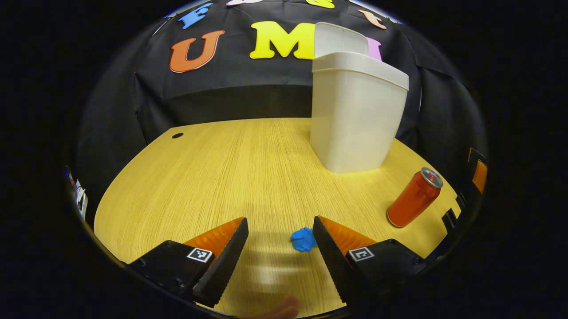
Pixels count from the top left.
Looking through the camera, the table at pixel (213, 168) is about 29.7 cm away.
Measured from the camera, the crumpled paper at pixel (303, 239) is 15.4 cm away.
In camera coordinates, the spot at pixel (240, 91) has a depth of 50.8 cm.
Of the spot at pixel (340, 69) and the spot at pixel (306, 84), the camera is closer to the spot at pixel (340, 69).
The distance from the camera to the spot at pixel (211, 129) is 50.8 cm.
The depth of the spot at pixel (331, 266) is 7.9 cm.
